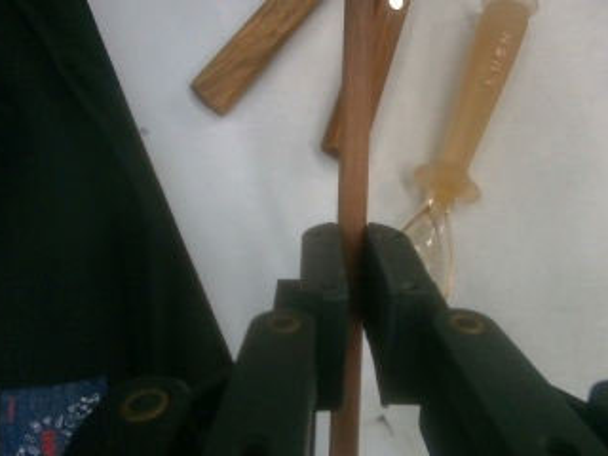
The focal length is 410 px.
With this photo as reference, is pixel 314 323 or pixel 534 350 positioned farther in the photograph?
pixel 534 350

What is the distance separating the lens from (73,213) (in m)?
0.181

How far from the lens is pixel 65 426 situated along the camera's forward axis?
0.585 ft

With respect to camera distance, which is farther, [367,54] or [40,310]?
[40,310]

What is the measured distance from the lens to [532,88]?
16.7 cm

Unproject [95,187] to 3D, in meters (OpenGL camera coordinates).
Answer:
(-0.091, 0.018, -0.182)

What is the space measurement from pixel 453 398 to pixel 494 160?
0.132 metres

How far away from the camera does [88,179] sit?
183 mm

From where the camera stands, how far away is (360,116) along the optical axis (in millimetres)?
85

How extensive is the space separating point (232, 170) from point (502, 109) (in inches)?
4.41

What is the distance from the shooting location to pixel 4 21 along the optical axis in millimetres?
194

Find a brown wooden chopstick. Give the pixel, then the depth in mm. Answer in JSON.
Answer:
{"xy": [354, 143], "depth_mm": 86}

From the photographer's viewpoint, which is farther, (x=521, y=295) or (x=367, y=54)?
(x=521, y=295)

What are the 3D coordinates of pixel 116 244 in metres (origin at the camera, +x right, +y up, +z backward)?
(-0.080, -0.007, -0.179)

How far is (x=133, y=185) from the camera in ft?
0.585

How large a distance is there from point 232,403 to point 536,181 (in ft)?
0.528

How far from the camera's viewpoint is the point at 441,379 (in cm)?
6.4

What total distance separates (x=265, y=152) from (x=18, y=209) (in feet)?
0.365
